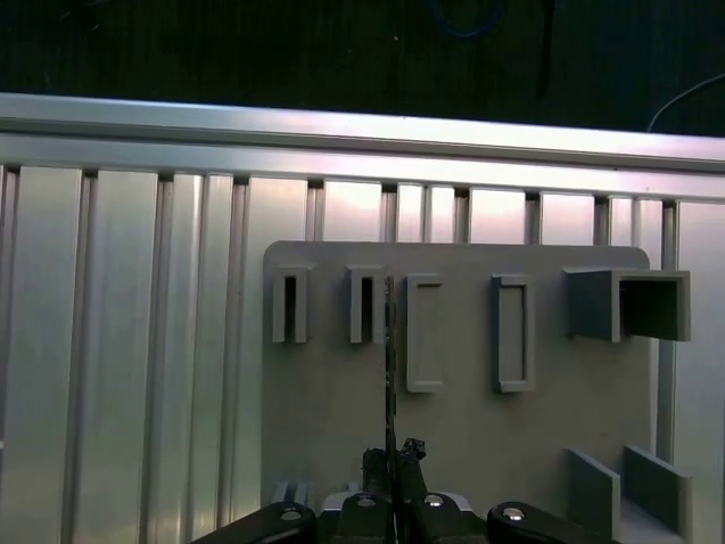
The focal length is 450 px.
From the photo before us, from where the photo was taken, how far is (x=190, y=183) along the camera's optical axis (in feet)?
0.778

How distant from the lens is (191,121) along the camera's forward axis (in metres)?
0.237

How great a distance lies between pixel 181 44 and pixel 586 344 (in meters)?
1.137

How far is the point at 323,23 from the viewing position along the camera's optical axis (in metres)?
1.081

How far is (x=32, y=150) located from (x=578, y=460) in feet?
1.062

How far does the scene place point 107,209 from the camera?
234 mm

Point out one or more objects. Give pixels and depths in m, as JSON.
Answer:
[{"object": "tray", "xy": [463, 436], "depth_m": 0.235}]

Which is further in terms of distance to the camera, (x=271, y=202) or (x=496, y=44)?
(x=496, y=44)

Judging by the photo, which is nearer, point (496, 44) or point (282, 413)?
point (282, 413)

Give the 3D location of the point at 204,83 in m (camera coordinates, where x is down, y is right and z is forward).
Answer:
(-0.442, -0.371, 1.055)

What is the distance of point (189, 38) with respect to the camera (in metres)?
1.058

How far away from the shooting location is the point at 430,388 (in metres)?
0.223

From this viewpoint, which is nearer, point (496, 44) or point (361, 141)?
point (361, 141)

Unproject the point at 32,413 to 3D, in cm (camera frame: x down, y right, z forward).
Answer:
(7.3, -17.0, 22.7)

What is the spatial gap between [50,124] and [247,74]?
3.025 ft

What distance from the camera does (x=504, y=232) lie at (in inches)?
9.67

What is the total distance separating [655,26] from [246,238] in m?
1.358

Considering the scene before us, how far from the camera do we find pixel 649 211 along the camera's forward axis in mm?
252
